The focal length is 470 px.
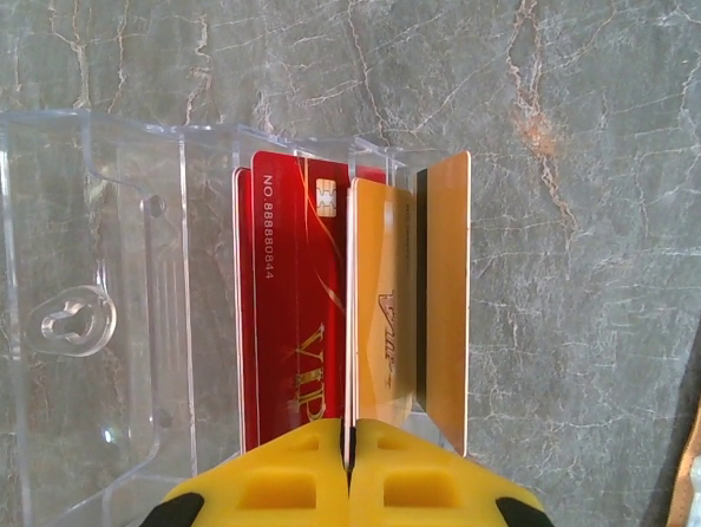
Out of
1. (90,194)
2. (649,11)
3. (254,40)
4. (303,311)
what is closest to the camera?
(303,311)

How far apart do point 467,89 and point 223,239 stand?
0.378 ft

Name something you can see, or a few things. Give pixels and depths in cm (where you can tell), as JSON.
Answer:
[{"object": "clear acrylic tray", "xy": [89, 223]}, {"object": "credit cards", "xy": [325, 259], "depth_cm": 12.9}, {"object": "gold card", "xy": [381, 306], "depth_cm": 13.6}, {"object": "red VIP card", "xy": [292, 306], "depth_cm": 12.3}]

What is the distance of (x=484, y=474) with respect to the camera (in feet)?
0.226

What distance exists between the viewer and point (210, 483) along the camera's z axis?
0.066 metres

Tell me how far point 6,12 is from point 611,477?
1.084ft

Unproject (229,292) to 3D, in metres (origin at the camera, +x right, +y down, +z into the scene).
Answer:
(-0.053, 0.013, 0.200)

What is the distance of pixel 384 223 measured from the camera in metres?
0.140

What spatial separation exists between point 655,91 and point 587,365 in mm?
98

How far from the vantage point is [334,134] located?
0.186m

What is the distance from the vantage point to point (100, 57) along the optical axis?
0.208 meters

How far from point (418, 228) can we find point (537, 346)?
64 mm

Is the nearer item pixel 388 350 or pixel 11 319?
pixel 388 350

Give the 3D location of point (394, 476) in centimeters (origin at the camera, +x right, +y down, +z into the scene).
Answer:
(0.7, 3.3, 7.1)

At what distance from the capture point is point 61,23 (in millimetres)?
212

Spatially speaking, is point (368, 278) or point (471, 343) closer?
point (368, 278)

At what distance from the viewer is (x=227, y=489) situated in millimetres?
65

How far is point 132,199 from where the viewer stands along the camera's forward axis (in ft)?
0.686
